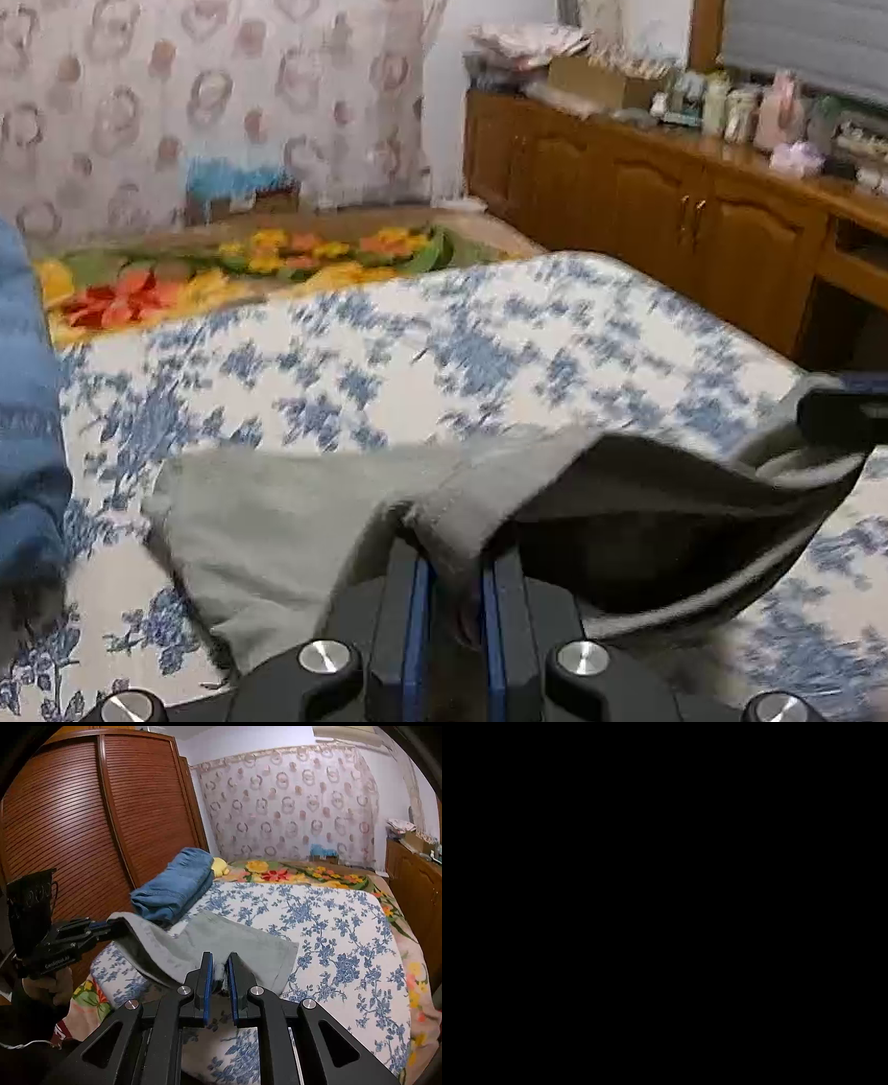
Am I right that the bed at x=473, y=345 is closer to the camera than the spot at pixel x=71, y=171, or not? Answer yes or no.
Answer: yes
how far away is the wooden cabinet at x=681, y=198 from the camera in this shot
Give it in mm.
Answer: approx. 1599 millimetres
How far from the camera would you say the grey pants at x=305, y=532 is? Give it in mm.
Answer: approx. 258 millimetres
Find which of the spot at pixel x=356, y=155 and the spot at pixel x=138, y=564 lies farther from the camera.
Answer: the spot at pixel x=356, y=155
